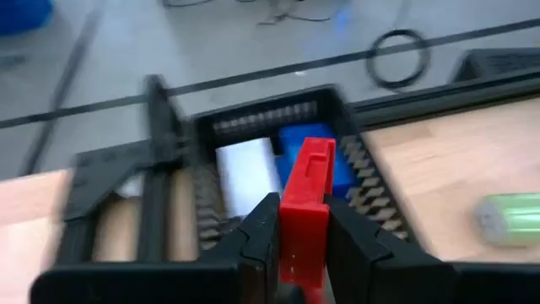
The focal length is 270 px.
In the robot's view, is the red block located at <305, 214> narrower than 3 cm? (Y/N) Y
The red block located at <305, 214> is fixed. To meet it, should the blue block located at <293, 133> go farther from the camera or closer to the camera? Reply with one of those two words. closer
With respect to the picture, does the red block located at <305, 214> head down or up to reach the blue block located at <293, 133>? up
